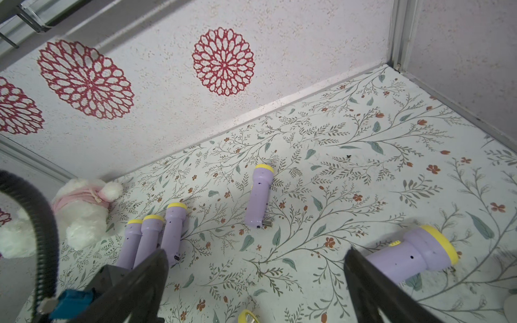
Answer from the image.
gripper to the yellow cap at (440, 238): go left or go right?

right

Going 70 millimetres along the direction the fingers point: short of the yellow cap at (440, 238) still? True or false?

True

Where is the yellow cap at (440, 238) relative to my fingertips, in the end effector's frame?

221 millimetres right / 90 millimetres down / 94 millimetres forward

